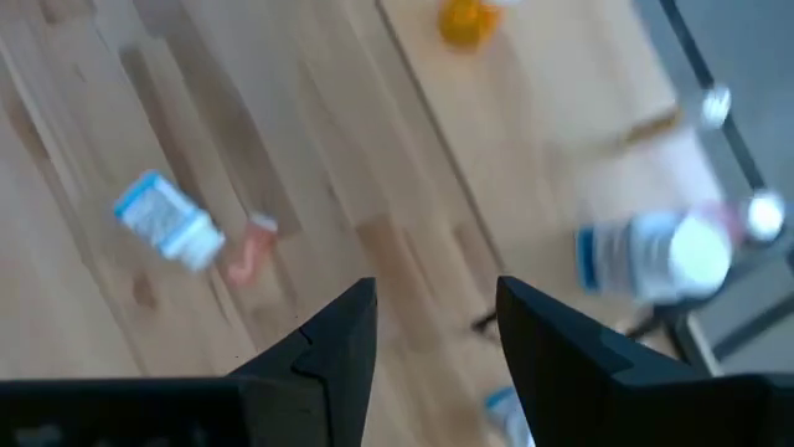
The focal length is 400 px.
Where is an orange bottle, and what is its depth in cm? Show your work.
Position in the image: (469, 18)
Edges: (438, 24), (498, 24)
Span in pixels = 498 - 438 = 60 px
Physical span ≈ 4.1 cm
Depth = focal length · physical span / span in pixels = 400 · 4.1 / 60 = 27.3 cm
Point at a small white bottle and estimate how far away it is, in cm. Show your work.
Position in the image: (155, 210)
Edges: (153, 244), (190, 200)
Span in pixels = √((190 - 153)² + (244 - 200)²) = 57 px
Physical span ≈ 4.8 cm
Depth = focal length · physical span / span in pixels = 400 · 4.8 / 57 = 33.7 cm
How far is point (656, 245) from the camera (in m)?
0.22
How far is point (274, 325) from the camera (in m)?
0.38
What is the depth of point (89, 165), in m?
0.37
